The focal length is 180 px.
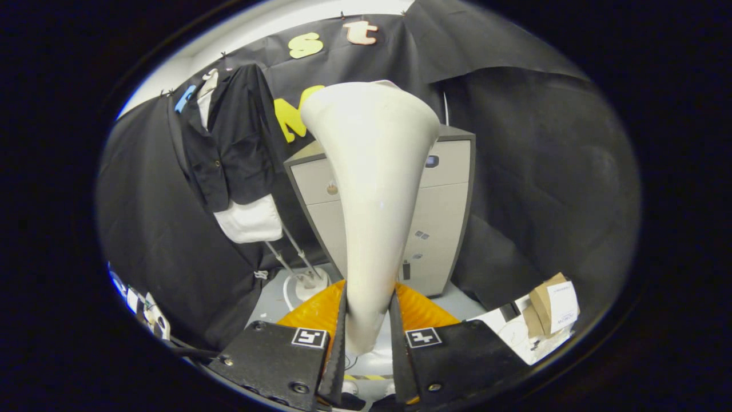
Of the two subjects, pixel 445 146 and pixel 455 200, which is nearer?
pixel 445 146

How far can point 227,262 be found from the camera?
102.8cm

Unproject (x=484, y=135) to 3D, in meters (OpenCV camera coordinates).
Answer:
(0.449, -0.334, 0.575)

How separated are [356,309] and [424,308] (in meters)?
0.042

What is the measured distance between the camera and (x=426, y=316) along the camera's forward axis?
82 mm

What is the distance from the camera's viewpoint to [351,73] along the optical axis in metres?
0.676

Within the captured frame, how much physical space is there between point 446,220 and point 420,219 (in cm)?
8.8

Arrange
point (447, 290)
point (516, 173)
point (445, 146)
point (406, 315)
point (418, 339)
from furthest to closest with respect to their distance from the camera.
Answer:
point (447, 290)
point (516, 173)
point (445, 146)
point (406, 315)
point (418, 339)

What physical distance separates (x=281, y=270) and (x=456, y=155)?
1322 mm

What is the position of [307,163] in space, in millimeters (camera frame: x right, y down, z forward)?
(-159, -129, 427)

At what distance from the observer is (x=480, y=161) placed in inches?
26.66

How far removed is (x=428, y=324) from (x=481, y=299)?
0.941m

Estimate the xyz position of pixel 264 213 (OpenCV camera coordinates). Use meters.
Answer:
(-0.375, 0.021, 0.570)

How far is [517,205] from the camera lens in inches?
20.21

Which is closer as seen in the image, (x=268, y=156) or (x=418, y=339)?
(x=418, y=339)

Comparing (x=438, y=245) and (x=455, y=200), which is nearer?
(x=455, y=200)

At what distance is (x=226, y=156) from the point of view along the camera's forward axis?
0.453 meters

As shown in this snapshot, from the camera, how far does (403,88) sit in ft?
2.455

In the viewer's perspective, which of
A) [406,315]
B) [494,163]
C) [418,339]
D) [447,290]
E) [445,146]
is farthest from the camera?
[447,290]

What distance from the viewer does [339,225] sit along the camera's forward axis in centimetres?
54.5

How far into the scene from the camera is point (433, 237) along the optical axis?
56.9cm

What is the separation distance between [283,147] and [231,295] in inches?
53.92

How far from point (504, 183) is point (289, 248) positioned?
1163mm
